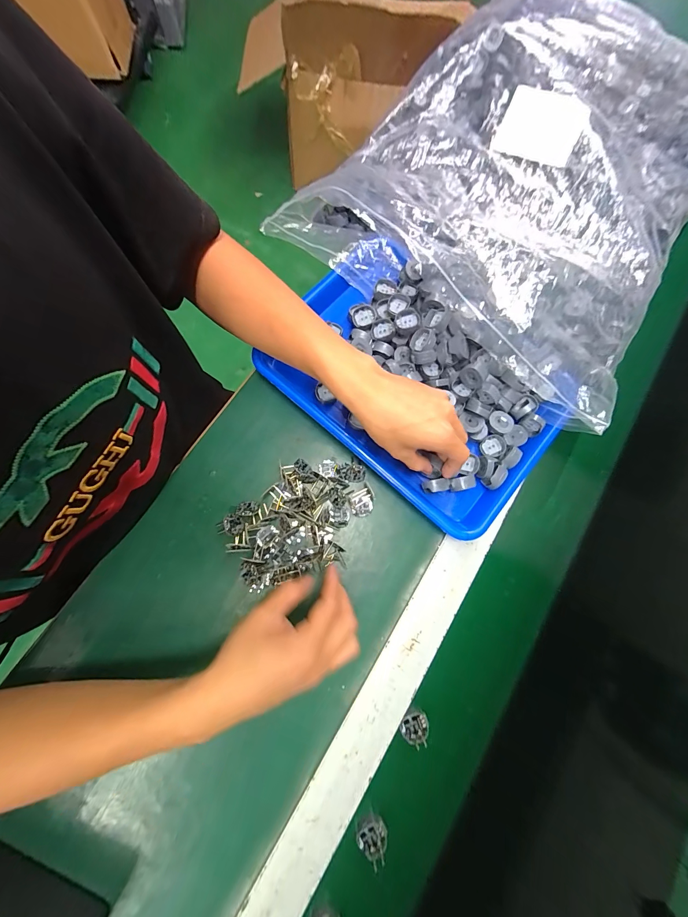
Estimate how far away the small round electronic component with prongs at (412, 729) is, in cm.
33.0
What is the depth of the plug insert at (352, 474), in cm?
37.9
